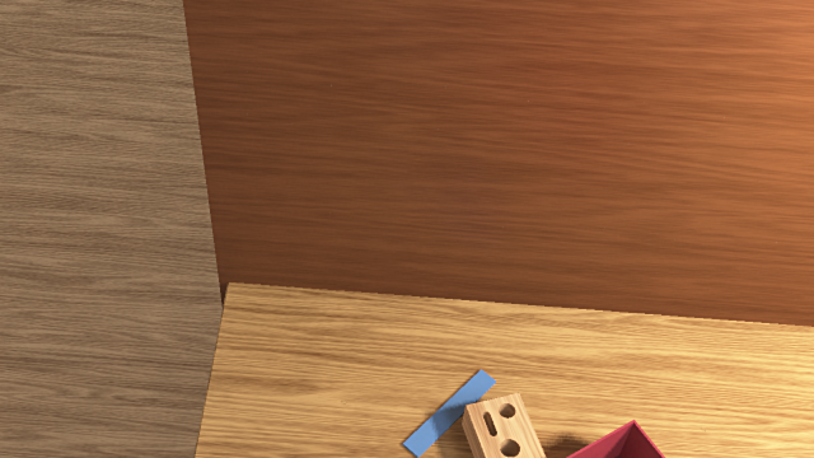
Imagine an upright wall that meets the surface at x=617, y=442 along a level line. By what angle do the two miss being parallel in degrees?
0

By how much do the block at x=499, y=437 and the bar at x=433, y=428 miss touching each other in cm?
0.6

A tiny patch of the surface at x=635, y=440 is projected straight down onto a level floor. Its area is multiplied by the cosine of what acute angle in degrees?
90

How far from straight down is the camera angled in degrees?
39

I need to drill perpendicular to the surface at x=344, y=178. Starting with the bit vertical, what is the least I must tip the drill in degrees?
90

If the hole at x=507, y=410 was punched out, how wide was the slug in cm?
1.8

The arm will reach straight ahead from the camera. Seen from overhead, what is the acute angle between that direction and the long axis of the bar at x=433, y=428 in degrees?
39

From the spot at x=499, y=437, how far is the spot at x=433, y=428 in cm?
7.9

